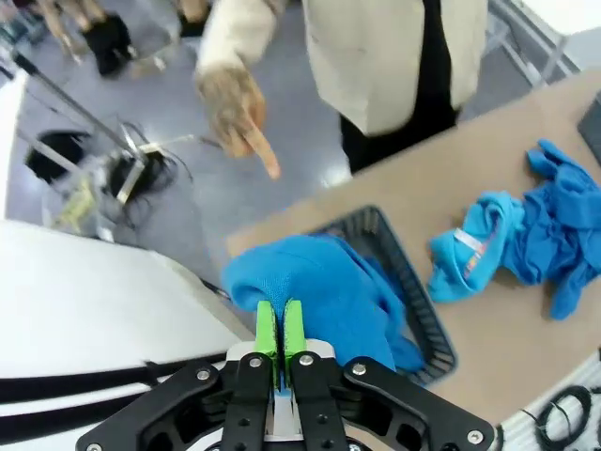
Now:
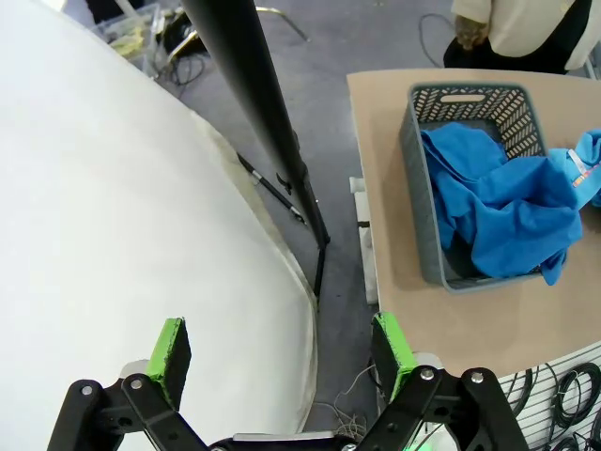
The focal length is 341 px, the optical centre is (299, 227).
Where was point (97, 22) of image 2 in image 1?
[48, 182]
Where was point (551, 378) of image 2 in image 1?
[529, 418]
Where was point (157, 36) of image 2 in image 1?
[101, 187]
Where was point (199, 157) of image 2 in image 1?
[164, 304]
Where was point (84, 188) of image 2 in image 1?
hidden
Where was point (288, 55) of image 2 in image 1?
[219, 171]
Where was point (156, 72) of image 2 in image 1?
[112, 223]
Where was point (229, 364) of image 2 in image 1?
out of view
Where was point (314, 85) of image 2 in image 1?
[250, 194]
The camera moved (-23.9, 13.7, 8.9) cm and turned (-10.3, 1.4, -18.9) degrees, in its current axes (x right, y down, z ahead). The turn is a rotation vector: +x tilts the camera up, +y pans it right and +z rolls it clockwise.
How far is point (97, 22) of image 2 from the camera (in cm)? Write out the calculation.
Match in image 1: (48, 182)
Lens distortion: too large to triangulate
Depth by eye ≈ 164.8 cm
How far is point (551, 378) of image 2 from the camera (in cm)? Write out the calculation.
Match in image 1: (529, 418)
Lens distortion: too large to triangulate
Depth by eye ≈ 60.7 cm
